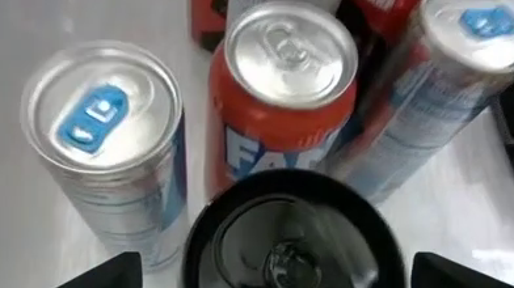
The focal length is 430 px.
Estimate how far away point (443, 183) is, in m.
0.299
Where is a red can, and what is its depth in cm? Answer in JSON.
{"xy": [285, 80], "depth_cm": 16.6}
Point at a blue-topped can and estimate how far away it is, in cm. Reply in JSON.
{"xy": [102, 152], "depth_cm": 13.6}
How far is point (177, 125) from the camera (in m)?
0.138
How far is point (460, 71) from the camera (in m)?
0.169
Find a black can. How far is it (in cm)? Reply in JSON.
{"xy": [290, 276], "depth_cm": 10.3}
